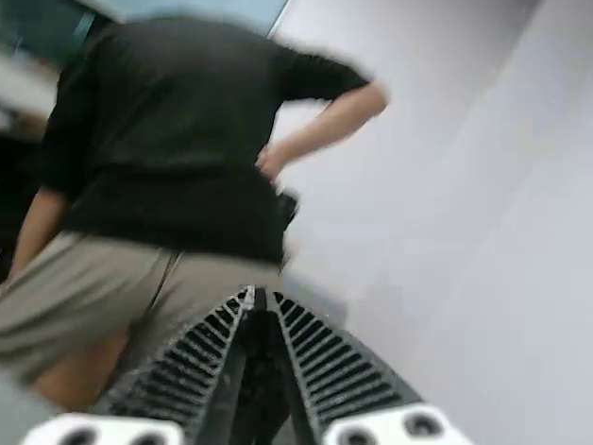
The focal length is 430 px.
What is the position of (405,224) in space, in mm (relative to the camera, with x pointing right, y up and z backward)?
(416, -7, -1639)

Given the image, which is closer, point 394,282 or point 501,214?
point 501,214

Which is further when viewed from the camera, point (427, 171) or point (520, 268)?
point (427, 171)

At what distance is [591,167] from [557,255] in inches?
10.26

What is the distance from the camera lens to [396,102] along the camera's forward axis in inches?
66.65

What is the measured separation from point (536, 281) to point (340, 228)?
780 mm

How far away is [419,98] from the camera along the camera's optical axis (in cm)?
169.3

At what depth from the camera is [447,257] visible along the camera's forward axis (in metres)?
1.349

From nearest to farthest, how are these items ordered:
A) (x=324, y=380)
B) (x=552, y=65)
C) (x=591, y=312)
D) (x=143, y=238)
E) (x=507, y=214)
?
(x=324, y=380)
(x=143, y=238)
(x=591, y=312)
(x=507, y=214)
(x=552, y=65)

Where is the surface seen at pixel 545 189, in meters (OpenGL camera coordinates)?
(0.681, 0.091, -1.186)

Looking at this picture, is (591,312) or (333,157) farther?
(333,157)

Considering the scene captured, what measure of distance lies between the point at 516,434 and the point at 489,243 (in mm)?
537

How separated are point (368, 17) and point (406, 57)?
215 millimetres

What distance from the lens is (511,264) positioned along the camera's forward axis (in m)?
1.133

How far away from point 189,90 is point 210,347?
2.132ft

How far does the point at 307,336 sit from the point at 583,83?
5.043ft

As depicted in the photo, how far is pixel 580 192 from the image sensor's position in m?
1.083

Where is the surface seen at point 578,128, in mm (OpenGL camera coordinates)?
(793, 266, -1215)

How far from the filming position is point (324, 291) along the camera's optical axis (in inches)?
67.03

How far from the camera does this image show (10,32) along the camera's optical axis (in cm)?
182.5

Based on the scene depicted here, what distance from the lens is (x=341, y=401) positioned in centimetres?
8.5

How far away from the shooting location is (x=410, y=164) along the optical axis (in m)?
1.693

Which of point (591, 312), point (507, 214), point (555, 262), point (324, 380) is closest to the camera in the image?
point (324, 380)
